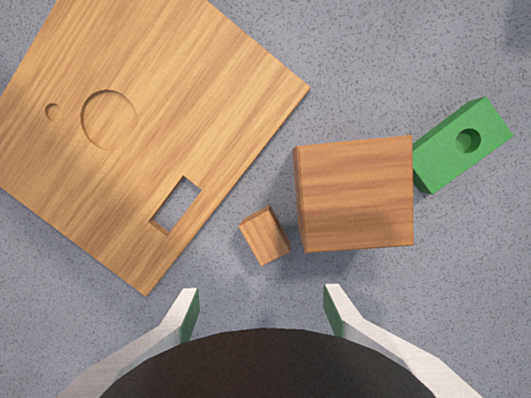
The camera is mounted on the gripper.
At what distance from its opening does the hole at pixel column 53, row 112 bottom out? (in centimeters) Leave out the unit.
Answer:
0.3
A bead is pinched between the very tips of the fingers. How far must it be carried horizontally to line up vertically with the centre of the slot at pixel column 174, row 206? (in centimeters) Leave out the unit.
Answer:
7.8
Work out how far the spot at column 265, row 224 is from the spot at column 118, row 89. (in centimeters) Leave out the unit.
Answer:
14.2
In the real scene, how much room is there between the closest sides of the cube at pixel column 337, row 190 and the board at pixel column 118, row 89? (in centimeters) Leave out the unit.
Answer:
1.7
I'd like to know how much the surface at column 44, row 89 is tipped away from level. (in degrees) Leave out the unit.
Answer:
0
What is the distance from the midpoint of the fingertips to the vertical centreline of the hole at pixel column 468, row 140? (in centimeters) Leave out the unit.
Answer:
15.4
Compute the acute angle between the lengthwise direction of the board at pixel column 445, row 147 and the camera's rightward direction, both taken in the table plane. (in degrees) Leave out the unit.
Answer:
39
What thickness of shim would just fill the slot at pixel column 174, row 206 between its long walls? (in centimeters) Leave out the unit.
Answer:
1.8
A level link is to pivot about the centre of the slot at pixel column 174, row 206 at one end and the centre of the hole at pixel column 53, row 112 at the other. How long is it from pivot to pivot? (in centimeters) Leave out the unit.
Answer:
11.1
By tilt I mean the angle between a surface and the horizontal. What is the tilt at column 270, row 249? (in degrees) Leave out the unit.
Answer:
0
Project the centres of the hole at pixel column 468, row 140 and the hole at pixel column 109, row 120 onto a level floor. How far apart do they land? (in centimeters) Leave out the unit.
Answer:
24.8
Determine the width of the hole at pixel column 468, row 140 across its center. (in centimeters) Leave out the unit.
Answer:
1.6
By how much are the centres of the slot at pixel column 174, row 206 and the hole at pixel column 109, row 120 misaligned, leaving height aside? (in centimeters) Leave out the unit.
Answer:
7.8
